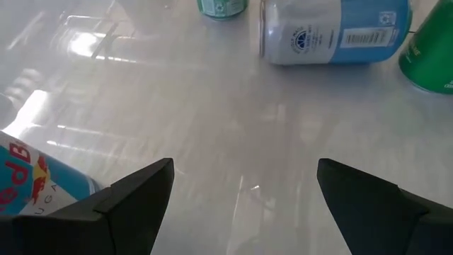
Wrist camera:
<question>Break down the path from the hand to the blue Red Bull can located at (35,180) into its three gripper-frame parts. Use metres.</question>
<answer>0.117 metres left, 0.014 metres down, 0.012 metres forward.</answer>
